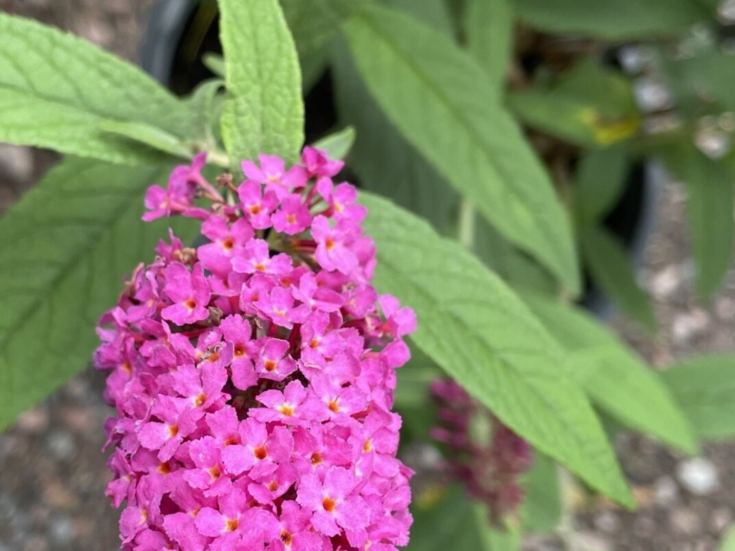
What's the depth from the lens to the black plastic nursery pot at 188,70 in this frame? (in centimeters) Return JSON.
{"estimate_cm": 60.9}
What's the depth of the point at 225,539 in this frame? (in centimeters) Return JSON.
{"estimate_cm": 28.2}
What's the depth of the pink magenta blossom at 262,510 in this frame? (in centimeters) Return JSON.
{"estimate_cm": 28.3}
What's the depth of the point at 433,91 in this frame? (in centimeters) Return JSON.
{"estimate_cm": 41.6}
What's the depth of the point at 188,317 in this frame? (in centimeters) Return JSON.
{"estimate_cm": 29.8}
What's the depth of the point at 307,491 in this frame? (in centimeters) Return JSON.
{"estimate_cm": 28.5}
